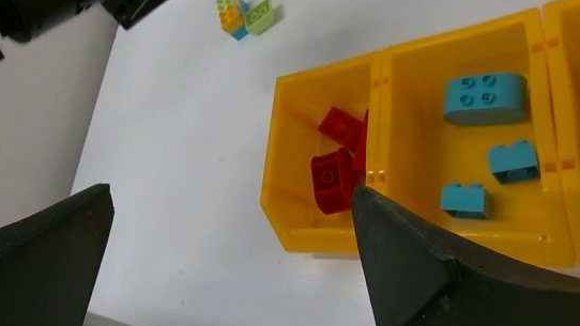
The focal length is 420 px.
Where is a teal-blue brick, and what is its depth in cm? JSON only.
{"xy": [478, 101], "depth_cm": 34.1}
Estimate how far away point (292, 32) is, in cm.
57.8
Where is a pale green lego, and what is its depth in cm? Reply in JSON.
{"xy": [260, 20], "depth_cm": 60.1}
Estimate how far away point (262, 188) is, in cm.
41.5
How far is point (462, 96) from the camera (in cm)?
34.9
